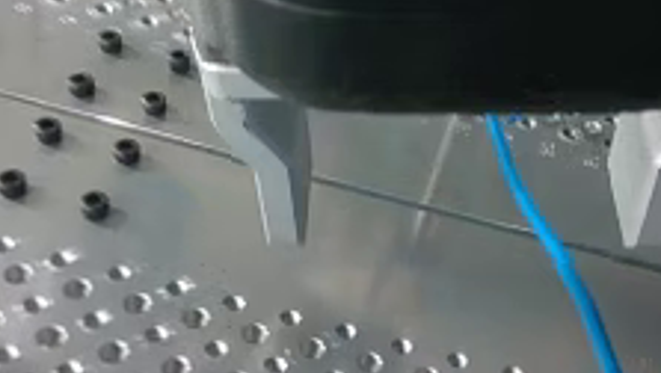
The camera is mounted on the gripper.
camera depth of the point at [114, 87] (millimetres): 380
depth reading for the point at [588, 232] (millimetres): 363
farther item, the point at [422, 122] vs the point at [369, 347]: point at [422, 122]
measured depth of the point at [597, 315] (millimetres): 327
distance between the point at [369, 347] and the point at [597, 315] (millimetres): 88
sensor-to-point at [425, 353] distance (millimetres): 310
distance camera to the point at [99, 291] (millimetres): 305
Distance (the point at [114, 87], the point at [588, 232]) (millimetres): 204
